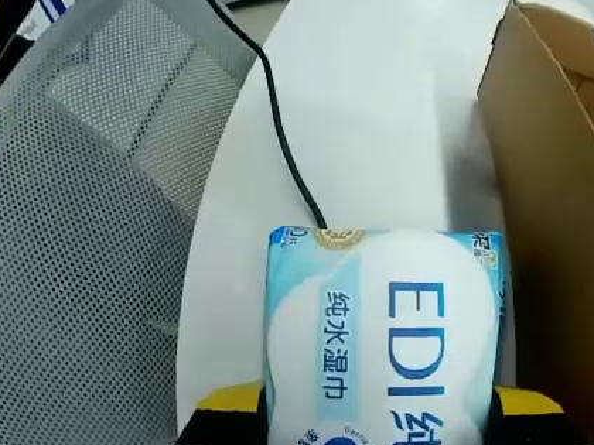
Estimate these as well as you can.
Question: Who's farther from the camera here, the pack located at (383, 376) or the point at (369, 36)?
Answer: The point at (369, 36) is deeper.

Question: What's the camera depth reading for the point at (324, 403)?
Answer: Maybe 7.6 centimetres.

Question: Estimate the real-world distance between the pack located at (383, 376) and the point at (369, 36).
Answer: Somewhere around 27.5 centimetres.

